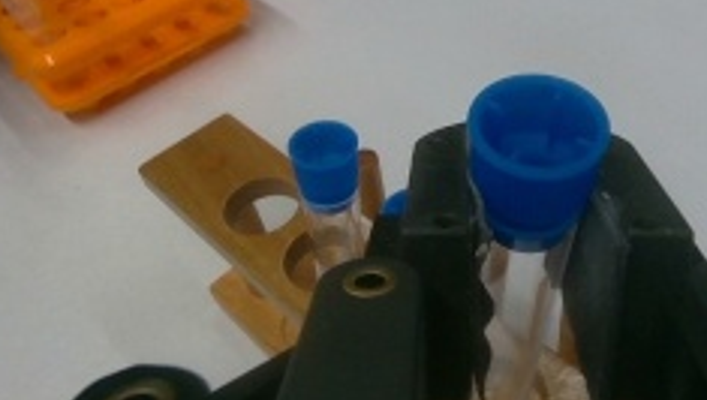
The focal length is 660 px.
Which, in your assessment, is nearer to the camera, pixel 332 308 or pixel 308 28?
pixel 332 308

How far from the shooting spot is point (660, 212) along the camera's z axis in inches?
2.84

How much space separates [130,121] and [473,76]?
0.620ft

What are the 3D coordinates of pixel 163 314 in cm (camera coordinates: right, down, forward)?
(-7.6, 4.6, 28.9)

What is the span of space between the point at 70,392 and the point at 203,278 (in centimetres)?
6.3

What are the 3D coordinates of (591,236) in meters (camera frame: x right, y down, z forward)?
(0.029, 0.005, 0.078)

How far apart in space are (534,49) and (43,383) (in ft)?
0.92

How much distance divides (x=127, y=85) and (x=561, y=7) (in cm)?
26.1

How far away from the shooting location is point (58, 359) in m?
0.28

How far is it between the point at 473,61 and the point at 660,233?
0.30 meters

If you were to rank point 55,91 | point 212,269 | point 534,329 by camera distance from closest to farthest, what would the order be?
1. point 534,329
2. point 212,269
3. point 55,91

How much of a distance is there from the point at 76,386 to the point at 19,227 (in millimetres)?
101

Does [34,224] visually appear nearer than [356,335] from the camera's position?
No

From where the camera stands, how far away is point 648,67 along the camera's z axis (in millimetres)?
332

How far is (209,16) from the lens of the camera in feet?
1.28

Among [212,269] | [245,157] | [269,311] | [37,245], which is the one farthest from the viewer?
[37,245]

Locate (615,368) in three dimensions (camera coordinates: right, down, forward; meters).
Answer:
(0.032, 0.020, 0.077)

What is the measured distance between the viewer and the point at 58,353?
286 millimetres

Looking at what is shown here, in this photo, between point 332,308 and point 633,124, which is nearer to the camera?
point 332,308

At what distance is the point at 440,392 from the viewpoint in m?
0.09

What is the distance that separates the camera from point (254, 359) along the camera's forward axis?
0.27 meters

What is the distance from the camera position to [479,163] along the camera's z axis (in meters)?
0.07

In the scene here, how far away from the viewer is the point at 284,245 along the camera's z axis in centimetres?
18.9
